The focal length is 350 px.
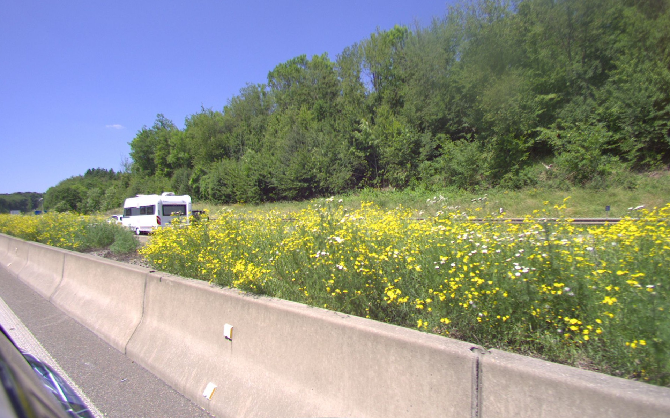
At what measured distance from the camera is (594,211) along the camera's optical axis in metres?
20.0

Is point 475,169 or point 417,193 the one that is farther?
point 417,193

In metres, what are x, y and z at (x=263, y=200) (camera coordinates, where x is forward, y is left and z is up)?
(45.34, 8.55, 0.98)

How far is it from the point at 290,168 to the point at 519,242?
3822cm

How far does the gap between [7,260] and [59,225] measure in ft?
8.43

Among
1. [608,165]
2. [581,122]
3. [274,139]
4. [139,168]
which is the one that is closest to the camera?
[608,165]

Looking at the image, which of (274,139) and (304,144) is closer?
(304,144)

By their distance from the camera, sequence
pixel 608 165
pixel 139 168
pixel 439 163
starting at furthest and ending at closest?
pixel 139 168
pixel 439 163
pixel 608 165

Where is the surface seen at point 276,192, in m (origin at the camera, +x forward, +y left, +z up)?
(43.31, 6.61, 1.86)

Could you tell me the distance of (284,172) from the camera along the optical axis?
1613 inches

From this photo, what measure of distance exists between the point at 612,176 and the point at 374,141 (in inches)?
831

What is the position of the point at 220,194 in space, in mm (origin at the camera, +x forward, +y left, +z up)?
(51664, 16233, 1890)

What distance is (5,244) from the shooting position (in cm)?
1066

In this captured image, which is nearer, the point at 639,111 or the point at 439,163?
the point at 639,111

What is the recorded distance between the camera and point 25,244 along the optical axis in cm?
844

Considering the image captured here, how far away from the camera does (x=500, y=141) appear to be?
28266 millimetres

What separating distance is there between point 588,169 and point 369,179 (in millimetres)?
21717

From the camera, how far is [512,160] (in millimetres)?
28657

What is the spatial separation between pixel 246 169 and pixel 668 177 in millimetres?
41162

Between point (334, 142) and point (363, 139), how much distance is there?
435 centimetres

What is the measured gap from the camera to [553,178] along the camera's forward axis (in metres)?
28.0

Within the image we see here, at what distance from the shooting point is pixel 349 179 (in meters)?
38.8

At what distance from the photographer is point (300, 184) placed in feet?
127
